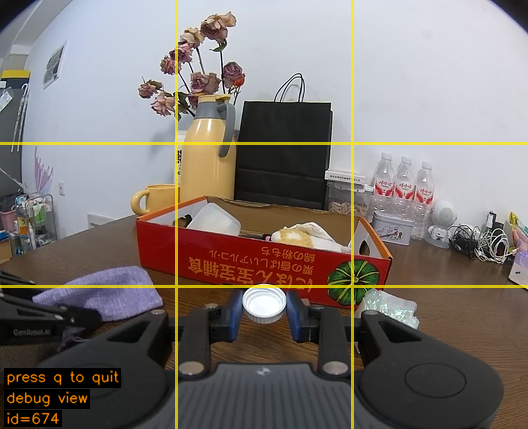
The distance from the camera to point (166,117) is 32.3 inches.
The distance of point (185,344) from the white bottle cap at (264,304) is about 2.9 inches.
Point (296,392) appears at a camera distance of 1.9 inches.
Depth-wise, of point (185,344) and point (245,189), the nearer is point (185,344).
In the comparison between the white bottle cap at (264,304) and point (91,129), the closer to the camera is the white bottle cap at (264,304).
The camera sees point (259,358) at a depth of 7.6 inches.
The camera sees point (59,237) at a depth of 53.2 inches.
